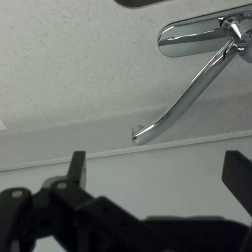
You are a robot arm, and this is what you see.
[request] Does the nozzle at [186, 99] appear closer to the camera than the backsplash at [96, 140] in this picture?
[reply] Yes
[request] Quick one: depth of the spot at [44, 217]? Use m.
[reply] 0.111 m
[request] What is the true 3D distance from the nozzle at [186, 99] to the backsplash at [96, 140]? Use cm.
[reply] 20.2 cm
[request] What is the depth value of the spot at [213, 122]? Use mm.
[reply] 476 mm
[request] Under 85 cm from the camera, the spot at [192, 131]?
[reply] Yes
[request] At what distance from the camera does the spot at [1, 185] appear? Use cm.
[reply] 47.8 cm
